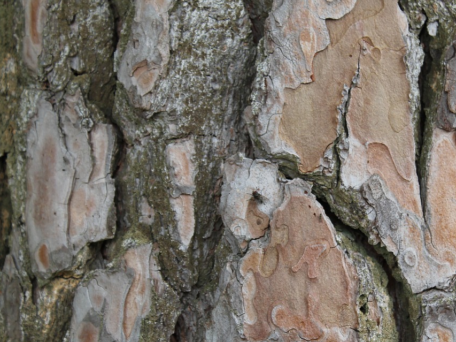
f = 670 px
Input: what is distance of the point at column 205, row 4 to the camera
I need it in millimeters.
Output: Roughly 284 mm.
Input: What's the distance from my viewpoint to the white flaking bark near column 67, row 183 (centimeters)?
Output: The camera is 29.0 cm from the white flaking bark near column 67, row 183.
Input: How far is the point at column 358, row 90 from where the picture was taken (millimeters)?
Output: Estimated at 273 mm.
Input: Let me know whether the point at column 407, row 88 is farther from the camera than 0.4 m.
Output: No.
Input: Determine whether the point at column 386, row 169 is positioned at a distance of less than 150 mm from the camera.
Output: No.
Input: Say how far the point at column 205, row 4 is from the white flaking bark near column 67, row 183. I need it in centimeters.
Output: The distance is about 9.7 cm.
